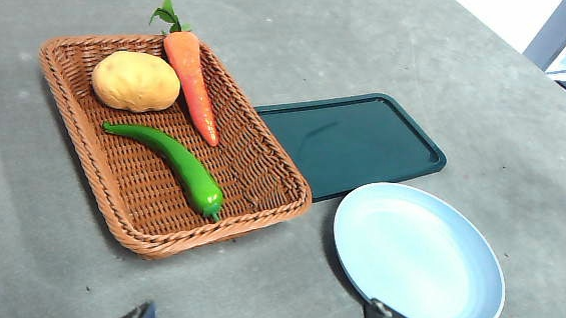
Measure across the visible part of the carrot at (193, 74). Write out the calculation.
Physical size: about 16.1 cm
Opposite edges: (163, 4), (218, 134)
Size in pixels = sqrt((218 - 163)^2 + (134 - 4)^2) = 141 px
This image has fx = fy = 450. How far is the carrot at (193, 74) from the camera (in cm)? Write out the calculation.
Distance = focal length * physical size / size in pixels = 450 * 16.1 / 141 = 51.4 cm
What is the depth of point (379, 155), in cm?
61.6
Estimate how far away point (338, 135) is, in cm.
61.7
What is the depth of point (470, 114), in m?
0.764
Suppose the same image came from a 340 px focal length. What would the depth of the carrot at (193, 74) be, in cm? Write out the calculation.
Distance = focal length * physical size / size in pixels = 340 * 16.1 / 141 = 38.8 cm
